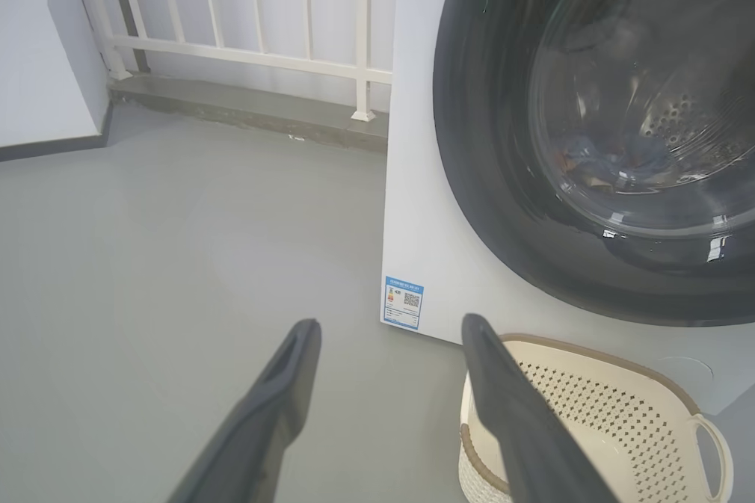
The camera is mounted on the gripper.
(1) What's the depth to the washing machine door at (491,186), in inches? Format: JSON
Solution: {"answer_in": 16.5}
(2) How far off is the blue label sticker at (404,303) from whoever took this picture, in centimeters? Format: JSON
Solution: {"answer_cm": 62.4}
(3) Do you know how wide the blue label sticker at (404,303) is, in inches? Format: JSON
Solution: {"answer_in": 2.7}
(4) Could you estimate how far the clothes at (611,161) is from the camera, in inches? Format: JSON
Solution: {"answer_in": 17.4}
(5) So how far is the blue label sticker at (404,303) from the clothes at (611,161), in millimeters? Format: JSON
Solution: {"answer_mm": 363}
